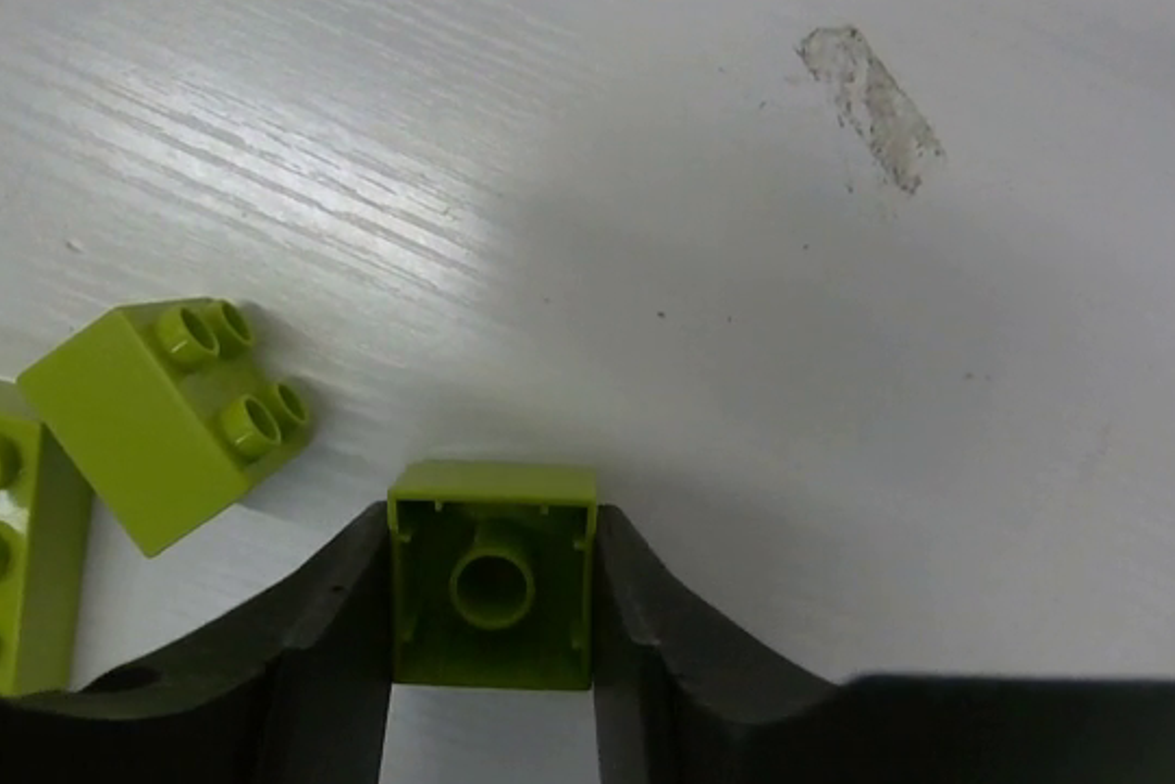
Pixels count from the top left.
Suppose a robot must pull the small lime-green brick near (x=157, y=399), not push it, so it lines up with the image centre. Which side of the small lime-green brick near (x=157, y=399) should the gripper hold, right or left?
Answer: right
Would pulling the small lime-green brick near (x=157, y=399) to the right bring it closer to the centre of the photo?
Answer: yes
